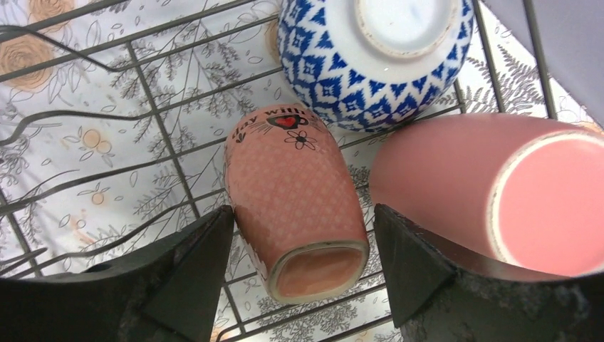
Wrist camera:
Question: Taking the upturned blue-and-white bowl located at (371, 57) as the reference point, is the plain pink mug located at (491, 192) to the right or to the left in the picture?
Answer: right

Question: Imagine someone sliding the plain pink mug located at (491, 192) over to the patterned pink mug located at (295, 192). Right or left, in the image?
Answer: left

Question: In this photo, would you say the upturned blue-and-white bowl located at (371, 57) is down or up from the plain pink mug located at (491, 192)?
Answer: up

